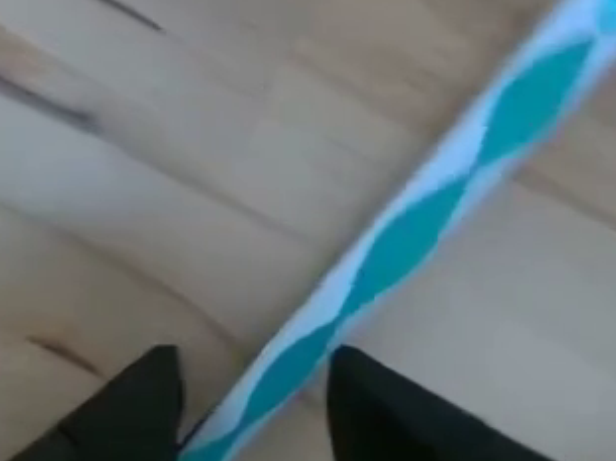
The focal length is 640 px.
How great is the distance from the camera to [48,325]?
0.095 meters

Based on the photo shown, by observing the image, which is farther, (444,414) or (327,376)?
(327,376)

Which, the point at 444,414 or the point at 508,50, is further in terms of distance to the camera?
the point at 508,50

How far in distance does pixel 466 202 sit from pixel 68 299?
0.066 metres

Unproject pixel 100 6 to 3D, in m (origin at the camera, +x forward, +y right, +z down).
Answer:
(0.099, -0.033, -0.035)

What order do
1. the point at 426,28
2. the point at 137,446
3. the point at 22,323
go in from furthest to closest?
the point at 426,28 > the point at 22,323 > the point at 137,446

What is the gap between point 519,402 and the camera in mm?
119

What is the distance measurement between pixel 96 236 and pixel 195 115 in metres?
0.025

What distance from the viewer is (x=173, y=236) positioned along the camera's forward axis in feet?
0.333

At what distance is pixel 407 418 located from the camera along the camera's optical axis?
0.262ft

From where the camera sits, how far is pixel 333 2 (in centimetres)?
11.1

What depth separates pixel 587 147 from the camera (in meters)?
0.125

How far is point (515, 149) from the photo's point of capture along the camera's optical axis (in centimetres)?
11.3

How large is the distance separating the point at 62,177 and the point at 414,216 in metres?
0.056

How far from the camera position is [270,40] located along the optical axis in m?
0.108

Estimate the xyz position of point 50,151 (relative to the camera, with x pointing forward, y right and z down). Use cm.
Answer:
(9.6, -4.0, -1.2)

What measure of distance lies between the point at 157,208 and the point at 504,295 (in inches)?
2.45

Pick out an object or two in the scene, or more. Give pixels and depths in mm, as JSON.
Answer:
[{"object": "striped-handled utensil", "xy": [420, 230], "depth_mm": 109}]
